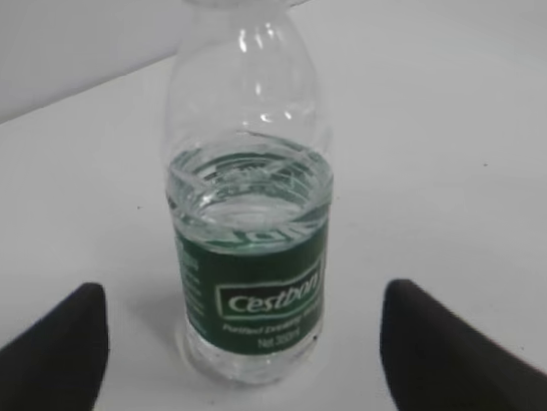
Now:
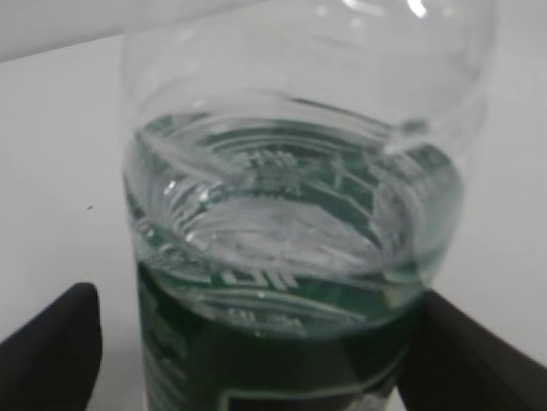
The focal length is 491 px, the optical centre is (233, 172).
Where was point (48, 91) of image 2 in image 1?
[95, 124]
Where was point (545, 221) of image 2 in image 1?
[467, 191]
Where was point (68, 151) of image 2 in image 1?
[116, 170]
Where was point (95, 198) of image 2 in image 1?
[140, 202]
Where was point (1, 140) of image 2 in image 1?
[67, 166]
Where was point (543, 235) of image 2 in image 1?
[463, 201]
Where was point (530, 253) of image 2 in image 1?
[451, 215]
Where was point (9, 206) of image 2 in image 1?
[82, 212]
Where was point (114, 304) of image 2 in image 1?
[161, 270]
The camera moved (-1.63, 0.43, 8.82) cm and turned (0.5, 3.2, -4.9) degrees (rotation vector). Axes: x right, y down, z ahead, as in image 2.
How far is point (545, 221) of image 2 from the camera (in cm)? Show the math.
Match in image 1: (467, 191)
Lens distortion: small
Corrected for the turn = (467, 191) rotated by (-0.5, -3.2, 4.9) degrees = (432, 213)
Parallax in x = 432 - 545 = -113 px
Pixels from centre = 432 - 233 = 199 px
Depth = (focal length * move right - pixels from centre * move ahead) / parallax = (491 * (-1.63) - 199 * 8.82) / (-113) = (-800.33 - 1755.18) / (-113) = -2555.51 / (-113) = 22.6 cm
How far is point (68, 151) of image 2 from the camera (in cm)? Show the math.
Match in image 1: (116, 170)
Lens distortion: small
Corrected for the turn = (116, 170) rotated by (-0.5, -3.2, 4.9) degrees = (87, 163)
Parallax in x = 87 - 68 = 19 px
Pixels from centre = 87 - 233 = -146 px
Depth = (focal length * move right - pixels from centre * move ahead) / parallax = (491 * (-1.63) - (-146) * 8.82) / 19 = (-800.33 - (-1287.72)) / 19 = 487.39 / 19 = 25.7 cm
